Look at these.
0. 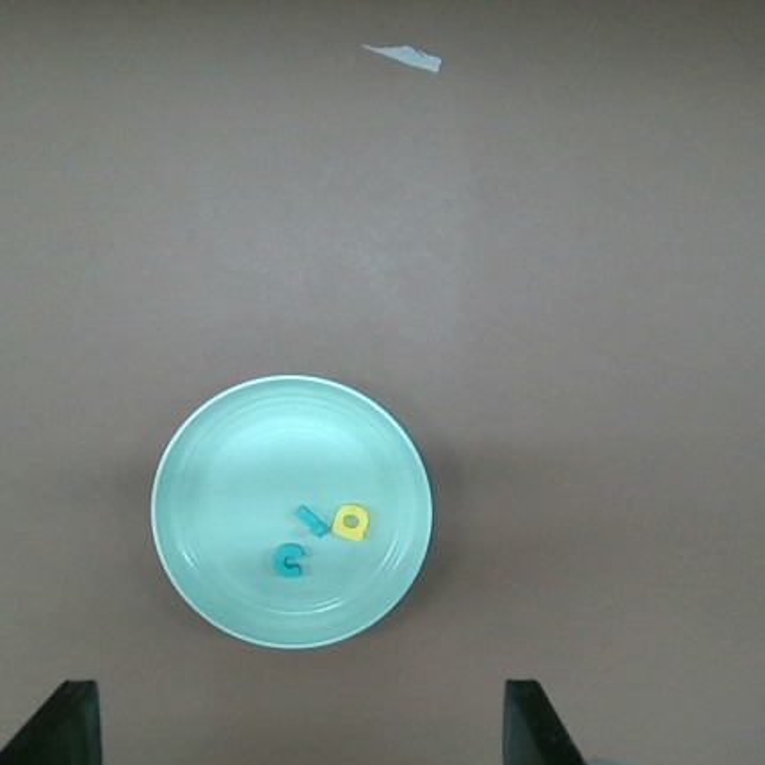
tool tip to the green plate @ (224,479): 35 centimetres.
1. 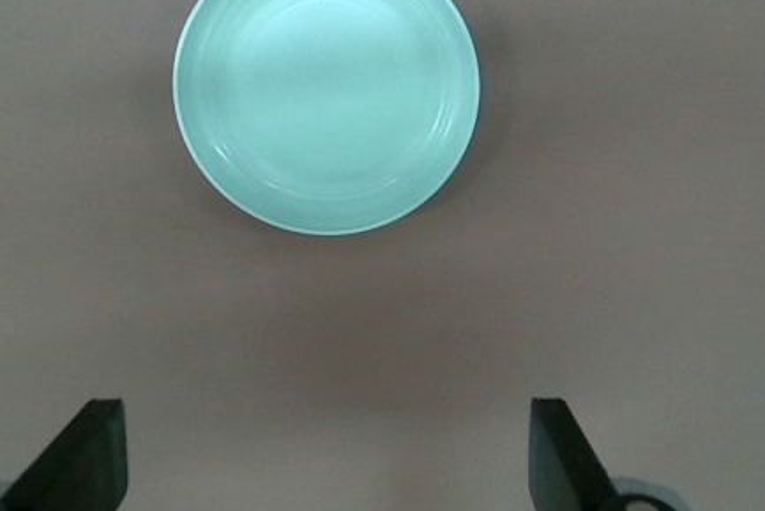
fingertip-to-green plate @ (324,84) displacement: 2 centimetres to the left; 8 centimetres up; 31 centimetres forward.
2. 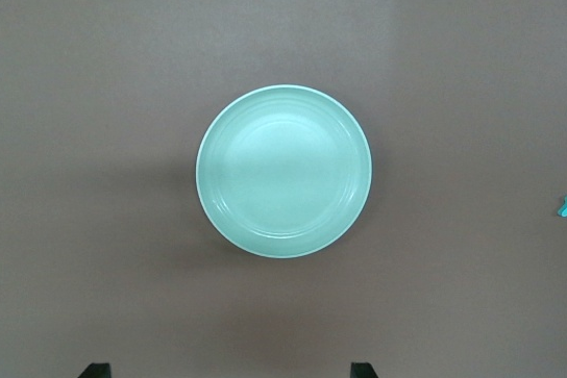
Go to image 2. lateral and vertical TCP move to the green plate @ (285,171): 4 centimetres to the right; 9 centimetres up.
